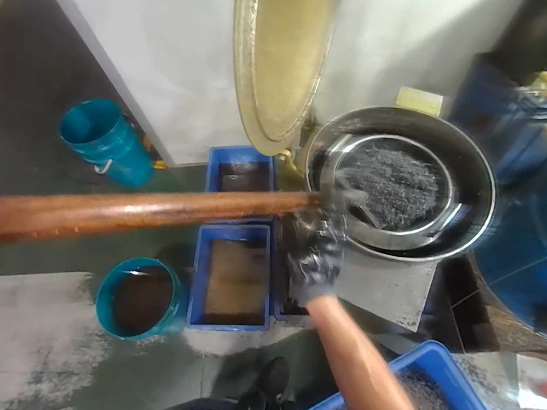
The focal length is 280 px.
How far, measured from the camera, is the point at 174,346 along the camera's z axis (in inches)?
50.82

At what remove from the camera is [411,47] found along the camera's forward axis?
1110mm

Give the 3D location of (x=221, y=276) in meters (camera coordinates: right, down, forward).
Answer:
(-0.279, 0.389, 1.507)

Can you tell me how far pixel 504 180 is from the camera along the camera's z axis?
43.05 inches

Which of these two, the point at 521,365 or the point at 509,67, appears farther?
the point at 521,365

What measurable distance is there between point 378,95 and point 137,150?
1468 mm

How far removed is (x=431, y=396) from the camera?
39.04 inches

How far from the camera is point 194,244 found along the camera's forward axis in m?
1.341

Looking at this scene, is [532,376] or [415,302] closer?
[415,302]

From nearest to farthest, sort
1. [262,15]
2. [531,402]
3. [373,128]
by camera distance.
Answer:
[262,15], [373,128], [531,402]

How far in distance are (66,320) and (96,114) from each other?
1.061 meters

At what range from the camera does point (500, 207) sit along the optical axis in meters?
0.968

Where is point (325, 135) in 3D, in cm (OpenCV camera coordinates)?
(15.7, -21.0, 84.6)

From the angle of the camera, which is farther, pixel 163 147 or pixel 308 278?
pixel 163 147

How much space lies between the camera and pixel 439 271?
114.4 centimetres

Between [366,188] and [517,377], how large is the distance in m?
1.193

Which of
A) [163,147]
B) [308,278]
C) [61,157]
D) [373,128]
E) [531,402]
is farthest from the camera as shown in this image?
[61,157]

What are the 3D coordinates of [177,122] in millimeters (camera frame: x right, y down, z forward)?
(-500, -427, 1445)

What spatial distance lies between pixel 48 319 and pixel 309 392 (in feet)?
4.153

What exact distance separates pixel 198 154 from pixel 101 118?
0.553 meters

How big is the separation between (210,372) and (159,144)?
1.212m

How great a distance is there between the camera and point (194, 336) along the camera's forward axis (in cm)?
130.2

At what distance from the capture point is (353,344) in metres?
0.387
